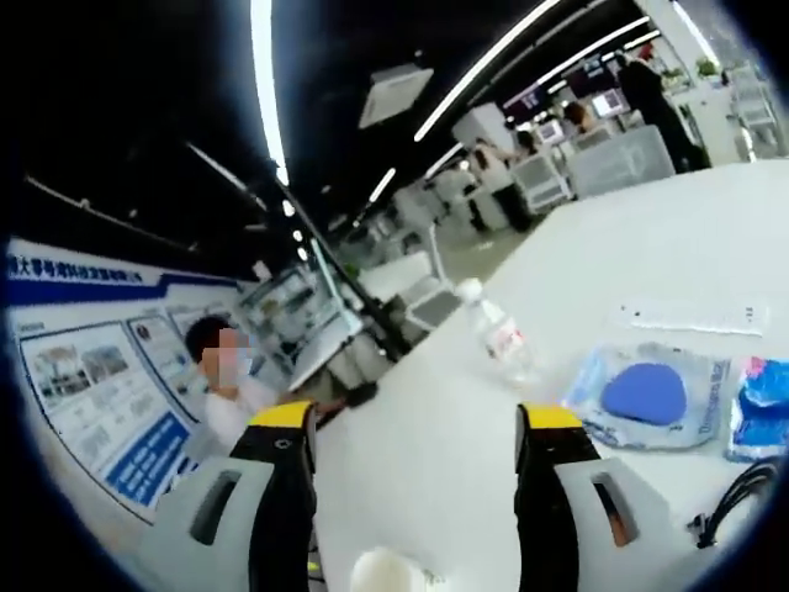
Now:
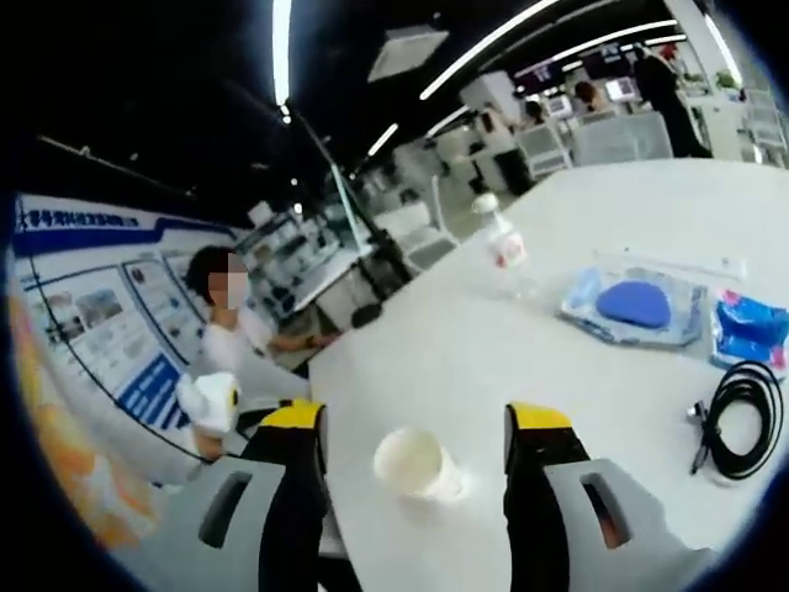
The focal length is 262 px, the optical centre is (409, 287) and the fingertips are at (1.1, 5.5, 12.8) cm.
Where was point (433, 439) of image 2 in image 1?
[404, 570]
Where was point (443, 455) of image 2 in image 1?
[413, 586]
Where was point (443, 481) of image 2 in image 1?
out of view
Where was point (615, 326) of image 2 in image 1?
[621, 426]
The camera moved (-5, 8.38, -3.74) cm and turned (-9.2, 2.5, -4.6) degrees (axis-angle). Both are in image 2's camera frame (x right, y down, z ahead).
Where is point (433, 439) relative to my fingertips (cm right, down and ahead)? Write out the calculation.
Same point in image 1: (404, 570)
Lens distortion: too large to triangulate
Depth by eye ≈ 19.2 cm
Right of the camera ≈ 2.0 cm
Down from the camera ≈ 12.8 cm
From the fingertips = (right, down, depth) - fingertips = (2.0, 12.8, 19.2) - (1.1, 5.5, 12.8) = (0.9, 7.3, 6.4) cm
Between the fingers? no
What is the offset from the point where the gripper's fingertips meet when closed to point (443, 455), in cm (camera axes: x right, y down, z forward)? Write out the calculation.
Same point in image 1: (413, 586)
Lens distortion: too large to triangulate
Depth by eye ≈ 17.1 cm
Right of the camera ≈ 2.6 cm
Down from the camera ≈ 13.0 cm
From the fingertips = (right, down, depth) - fingertips = (2.6, 13.0, 17.1) - (1.1, 5.5, 12.8) = (1.5, 7.5, 4.3) cm
Between the fingers? no
